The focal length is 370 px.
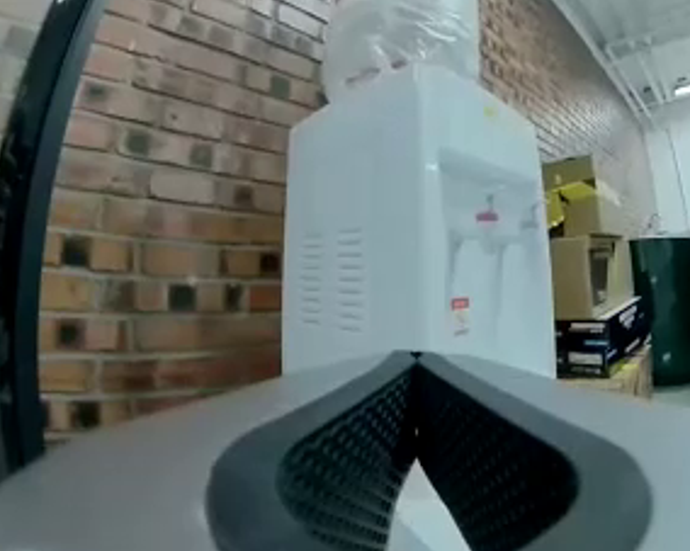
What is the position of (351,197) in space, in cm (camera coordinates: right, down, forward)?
(0.6, -8.8, 41.3)

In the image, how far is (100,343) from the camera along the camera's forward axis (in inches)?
20.74

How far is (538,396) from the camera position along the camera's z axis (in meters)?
0.084

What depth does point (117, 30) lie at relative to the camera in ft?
1.616

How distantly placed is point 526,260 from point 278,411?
478 millimetres

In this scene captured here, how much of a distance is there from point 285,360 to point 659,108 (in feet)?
19.274

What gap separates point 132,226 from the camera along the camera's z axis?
21.54 inches

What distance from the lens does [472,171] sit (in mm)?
374

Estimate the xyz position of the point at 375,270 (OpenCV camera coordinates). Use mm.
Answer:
(31, -4, 383)

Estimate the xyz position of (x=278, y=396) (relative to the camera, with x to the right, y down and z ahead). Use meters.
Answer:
(-0.017, 0.031, 0.097)

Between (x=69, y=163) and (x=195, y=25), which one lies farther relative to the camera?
(x=195, y=25)

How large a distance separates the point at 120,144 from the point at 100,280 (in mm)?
209

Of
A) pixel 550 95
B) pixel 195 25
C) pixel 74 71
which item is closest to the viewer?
pixel 74 71

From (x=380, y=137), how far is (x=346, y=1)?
0.278m

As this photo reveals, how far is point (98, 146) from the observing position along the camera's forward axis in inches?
19.88

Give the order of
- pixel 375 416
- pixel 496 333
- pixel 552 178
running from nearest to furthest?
pixel 375 416
pixel 496 333
pixel 552 178

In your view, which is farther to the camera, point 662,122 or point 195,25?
point 662,122

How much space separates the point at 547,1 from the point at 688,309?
88.01 inches

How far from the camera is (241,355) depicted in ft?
2.163

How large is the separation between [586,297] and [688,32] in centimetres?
458.2

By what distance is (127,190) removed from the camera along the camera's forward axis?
539 mm

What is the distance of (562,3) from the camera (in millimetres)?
2026

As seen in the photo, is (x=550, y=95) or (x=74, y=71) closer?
(x=74, y=71)
